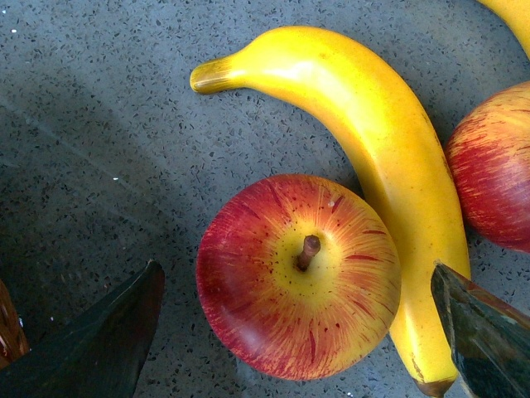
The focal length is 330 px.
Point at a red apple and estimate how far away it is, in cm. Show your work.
Location: (299, 273)
Edges: (226, 204), (371, 350)
Size in pixels = √((371 - 226)² + (350 - 204)²) = 206 px
True size ≈ 6.5 cm
Depth = focal length × true size / size in pixels = 330 × 6.5 / 206 = 10.4 cm
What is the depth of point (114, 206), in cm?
17.0
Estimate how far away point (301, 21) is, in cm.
19.9
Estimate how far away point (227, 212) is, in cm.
11.1
